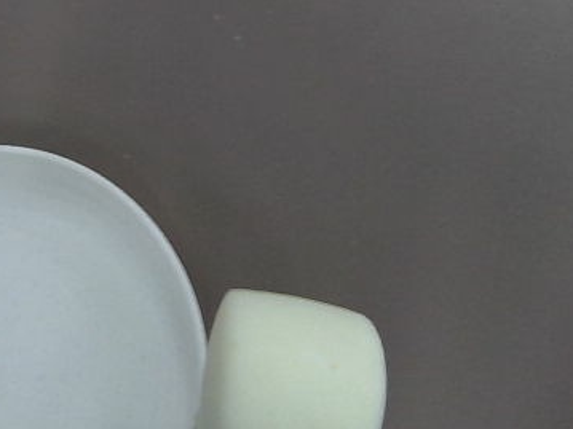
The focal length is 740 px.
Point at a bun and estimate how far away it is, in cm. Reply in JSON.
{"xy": [296, 385], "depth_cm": 16.5}
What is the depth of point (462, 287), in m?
0.312
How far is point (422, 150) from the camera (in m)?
0.327
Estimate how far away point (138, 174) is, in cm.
34.5
